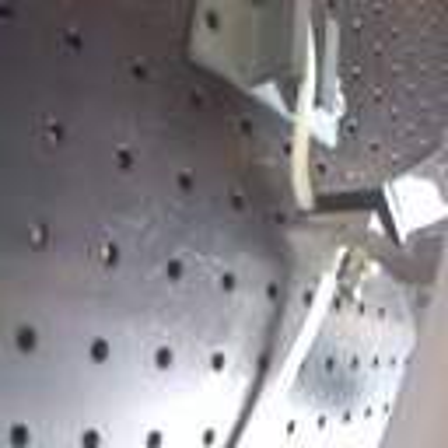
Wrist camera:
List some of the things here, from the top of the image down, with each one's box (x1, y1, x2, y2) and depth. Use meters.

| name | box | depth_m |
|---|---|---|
| gray metal bracket | [189, 0, 346, 147] | 0.140 |
| white cable | [290, 24, 315, 210] | 0.136 |
| white cable | [238, 273, 336, 448] | 0.147 |

